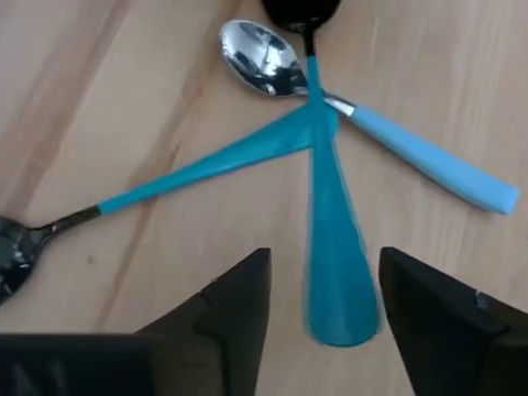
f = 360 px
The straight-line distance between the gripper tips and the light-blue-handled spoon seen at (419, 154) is 8.8 centimeters.
